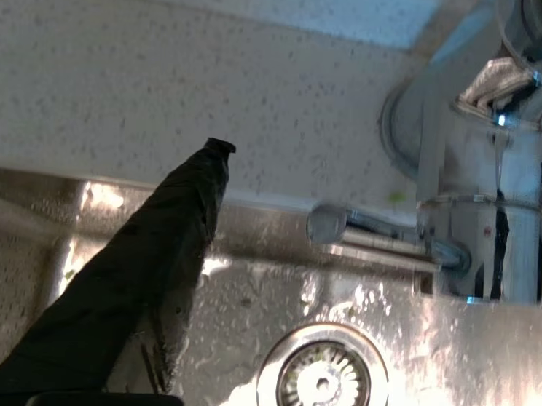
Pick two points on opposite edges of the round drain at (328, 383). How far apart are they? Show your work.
True size ≈ 10.8 cm
Opposite edges: (258, 382), (387, 384)
Apparent size = √((387 − 258)² + (384 − 382)²) = 129 px
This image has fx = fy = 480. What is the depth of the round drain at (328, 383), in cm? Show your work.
Depth = focal length × true size / apparent size = 480 × 10.8 / 129 = 40.2 cm
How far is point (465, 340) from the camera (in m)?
0.414
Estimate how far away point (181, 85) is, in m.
0.213
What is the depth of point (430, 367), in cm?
40.7
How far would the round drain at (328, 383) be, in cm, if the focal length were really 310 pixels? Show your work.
Depth = focal length × true size / apparent size = 310 × 10.8 / 129 = 26.0 cm
